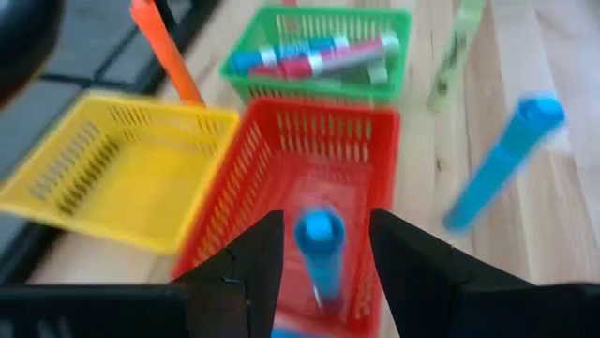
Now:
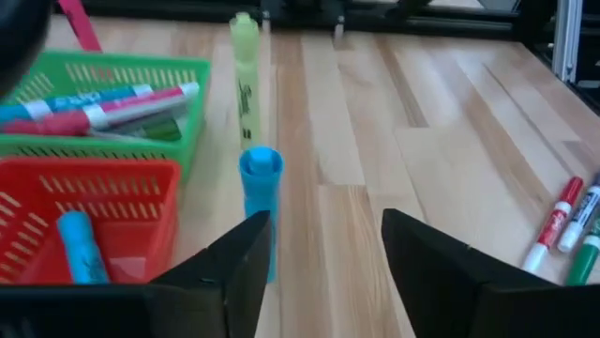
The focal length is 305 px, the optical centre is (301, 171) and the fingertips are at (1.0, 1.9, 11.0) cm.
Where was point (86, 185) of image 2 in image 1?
[310, 124]
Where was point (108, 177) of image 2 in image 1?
[330, 119]
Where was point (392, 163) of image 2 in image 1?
out of view
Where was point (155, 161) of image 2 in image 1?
[375, 107]
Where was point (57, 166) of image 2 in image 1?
[294, 106]
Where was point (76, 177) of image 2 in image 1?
[304, 117]
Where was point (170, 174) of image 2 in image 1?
[390, 121]
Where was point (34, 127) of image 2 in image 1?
[268, 71]
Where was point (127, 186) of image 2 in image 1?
[343, 128]
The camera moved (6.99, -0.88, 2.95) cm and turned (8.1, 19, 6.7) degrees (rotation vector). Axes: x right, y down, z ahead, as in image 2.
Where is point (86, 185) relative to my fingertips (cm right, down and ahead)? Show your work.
Same point in image 1: (310, 124)
Lens distortion: small
Corrected for the turn = (310, 124) rotated by (-8.1, -19, -6.7) degrees = (203, 172)
Shift in x = 203 − 86 = 117 px
Pixels from centre = 203 − 301 = -98 px
Depth = (focal length × move right − pixels from centre × move ahead) ÷ shift = (305 × 6.99 − (-98) × 2.95) ÷ 117 = (2131.95 − (-289.1)) ÷ 117 = 2421.05 ÷ 117 = 20.7 cm
Right of the camera ≈ -14.8 cm
Down from the camera ≈ 0.9 cm
From the fingertips = (right, down, depth) − fingertips = (-14.8, 0.9, 20.7) − (1.0, 1.9, 11.0) = (-15.8, -1.0, 9.7) cm
Between the fingers? no
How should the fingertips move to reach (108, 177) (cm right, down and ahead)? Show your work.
Same point in image 1: (330, 119)
Lens distortion: small
Corrected for the turn = (330, 119) rotated by (-8.1, -19, -6.7) degrees = (224, 165)
Shift in x = 224 − 108 = 116 px
Pixels from centre = 224 − 301 = -77 px
Depth = (focal length × move right − pixels from centre × move ahead) ÷ shift = (305 × 6.99 − (-77) × 2.95) ÷ 116 = (2131.95 − (-227.15)) ÷ 116 = 2359.1 ÷ 116 = 20.3 cm
Right of the camera ≈ -13.0 cm
Down from the camera ≈ 0.4 cm
From the fingertips = (right, down, depth) − fingertips = (-13.0, 0.4, 20.3) − (1.0, 1.9, 11.0) = (-14.0, -1.5, 9.3) cm
Between the fingers? no
